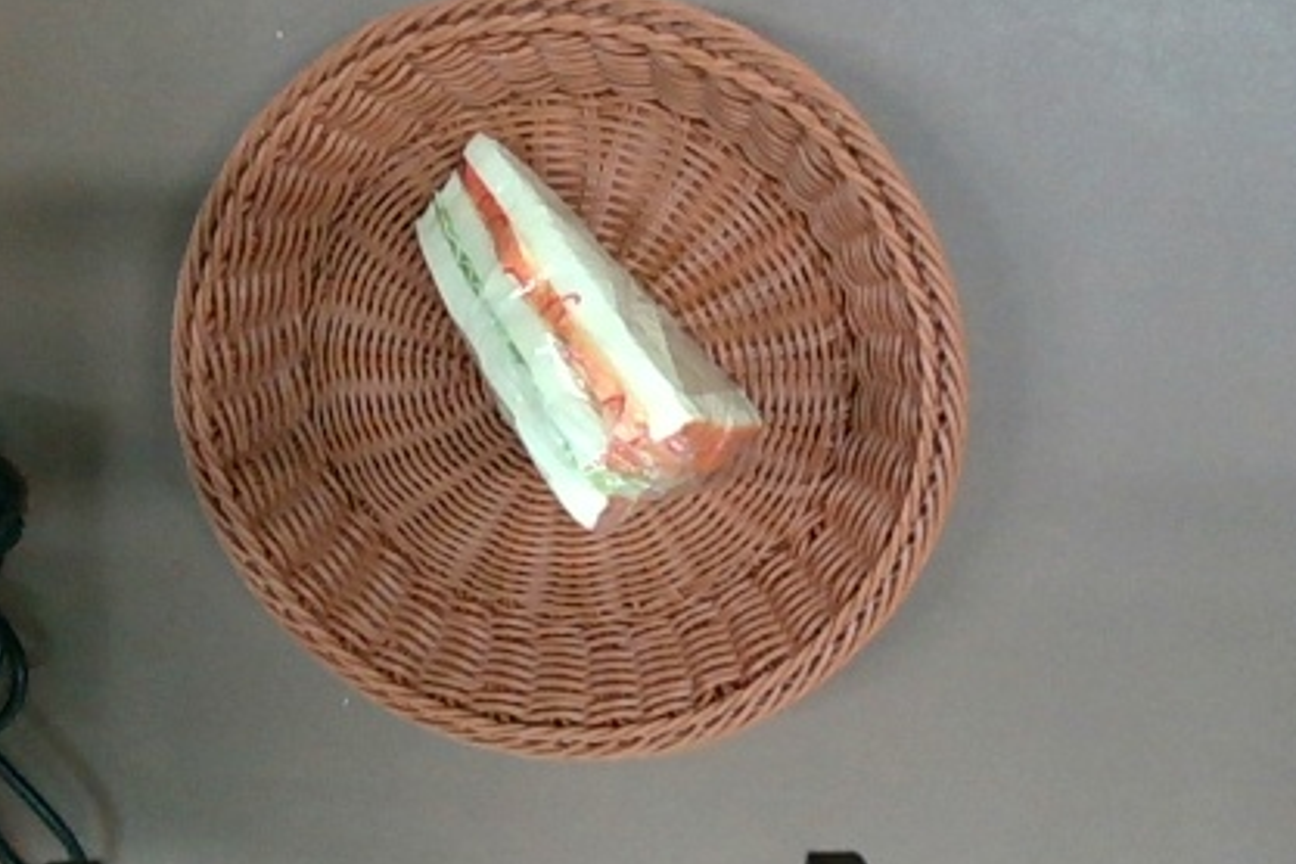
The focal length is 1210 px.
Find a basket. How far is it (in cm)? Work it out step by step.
Pixel: (281, 536)
Opposite edges: (172, 369), (965, 369)
Apparent size = 965 - 172 = 793 px
True size: about 28.8 cm
Depth = focal length * true size / apparent size = 1210 * 28.8 / 793 = 43.9 cm
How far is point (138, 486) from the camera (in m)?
0.525
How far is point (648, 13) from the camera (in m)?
0.402
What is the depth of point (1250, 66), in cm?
43.3
